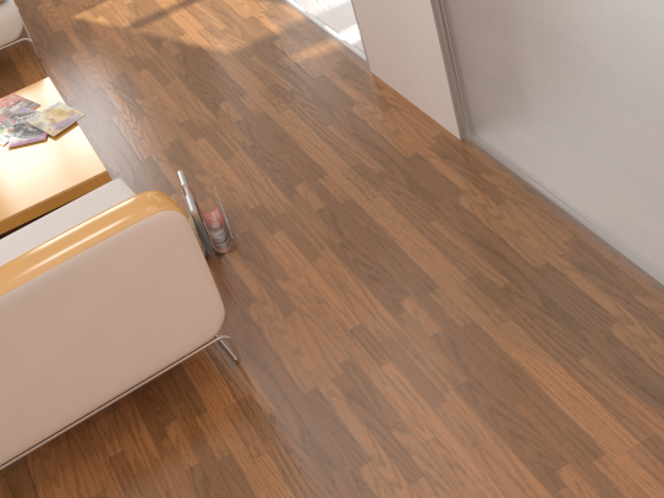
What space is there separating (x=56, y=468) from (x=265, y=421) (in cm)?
63

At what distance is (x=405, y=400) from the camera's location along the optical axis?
3.05m

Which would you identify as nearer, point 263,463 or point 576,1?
point 576,1

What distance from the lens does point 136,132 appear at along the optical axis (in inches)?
180

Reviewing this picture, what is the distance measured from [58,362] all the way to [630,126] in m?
1.65

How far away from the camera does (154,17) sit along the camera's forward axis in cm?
543

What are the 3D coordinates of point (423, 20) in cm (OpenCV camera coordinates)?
(32, -79, 372)

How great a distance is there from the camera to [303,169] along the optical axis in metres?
4.05

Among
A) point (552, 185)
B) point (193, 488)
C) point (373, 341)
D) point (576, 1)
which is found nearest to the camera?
point (576, 1)

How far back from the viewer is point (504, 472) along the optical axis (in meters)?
2.79

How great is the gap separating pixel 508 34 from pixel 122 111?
2086mm

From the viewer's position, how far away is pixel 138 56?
5129 millimetres

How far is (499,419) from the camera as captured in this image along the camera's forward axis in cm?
292

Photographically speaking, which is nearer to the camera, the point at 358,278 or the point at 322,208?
the point at 358,278

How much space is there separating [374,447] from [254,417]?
0.39 m

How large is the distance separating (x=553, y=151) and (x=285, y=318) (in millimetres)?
978

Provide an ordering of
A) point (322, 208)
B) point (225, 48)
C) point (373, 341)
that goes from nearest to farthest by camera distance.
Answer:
point (373, 341) → point (322, 208) → point (225, 48)

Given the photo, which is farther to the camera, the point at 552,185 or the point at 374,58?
the point at 374,58

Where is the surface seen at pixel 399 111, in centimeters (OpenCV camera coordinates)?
(26, -53, 419)

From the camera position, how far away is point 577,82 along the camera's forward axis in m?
3.01

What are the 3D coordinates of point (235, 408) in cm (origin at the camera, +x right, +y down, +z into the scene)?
(-28, 46, 319)

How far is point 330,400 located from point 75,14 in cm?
340

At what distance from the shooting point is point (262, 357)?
3.32 meters
